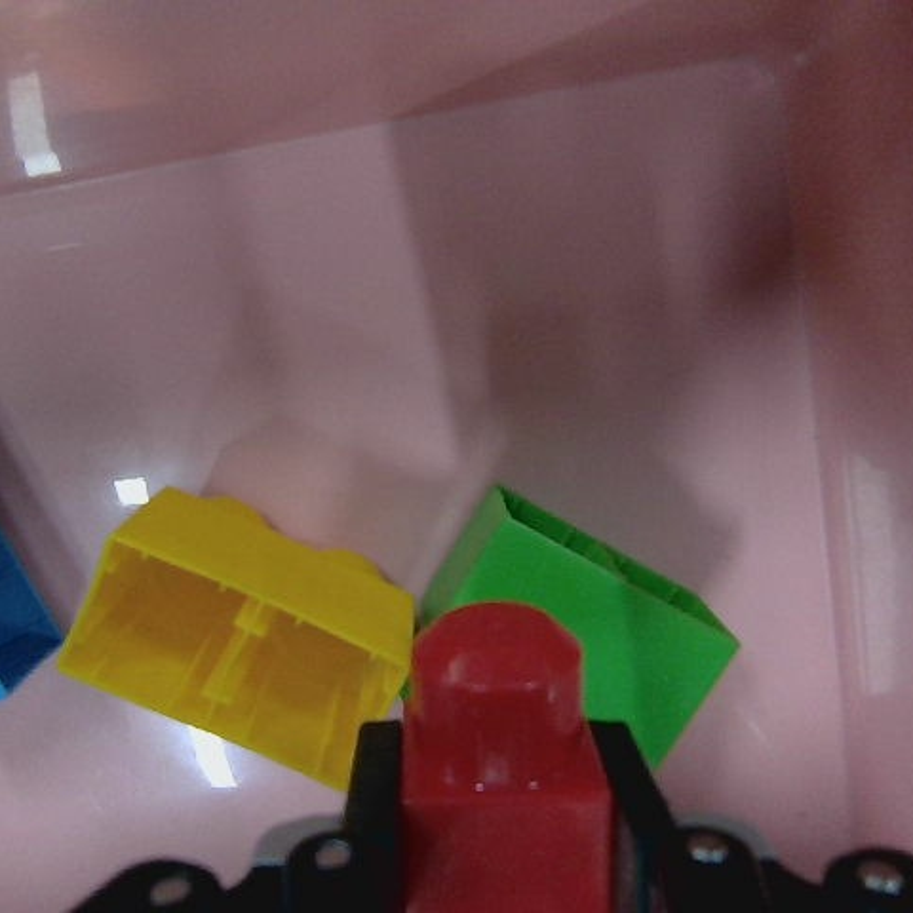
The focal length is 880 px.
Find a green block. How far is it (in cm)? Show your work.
Location: (659, 647)
Opposite edges: (457, 544), (704, 698)
Size in the image = √((704 - 457)² + (698 - 544)²) = 291 px
True size ≈ 6.4 cm
Distance from the camera = focal length · true size / size in the image = 880 · 6.4 / 291 = 19.4 cm
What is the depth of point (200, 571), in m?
0.16
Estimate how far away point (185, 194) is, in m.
0.20
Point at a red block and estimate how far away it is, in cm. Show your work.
Location: (506, 794)
Opposite edges: (404, 757), (598, 757)
Size in the image = 598 - 404 = 194 px
True size ≈ 3.0 cm
Distance from the camera = focal length · true size / size in the image = 880 · 3.0 / 194 = 13.6 cm
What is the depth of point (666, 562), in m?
0.22
